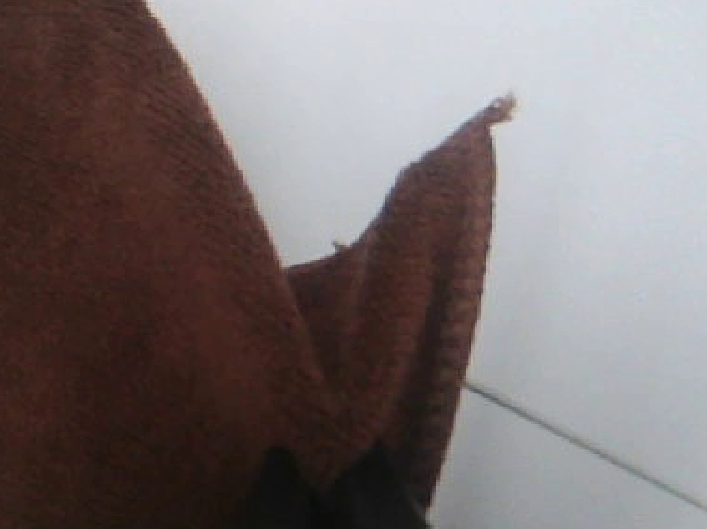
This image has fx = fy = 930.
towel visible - True
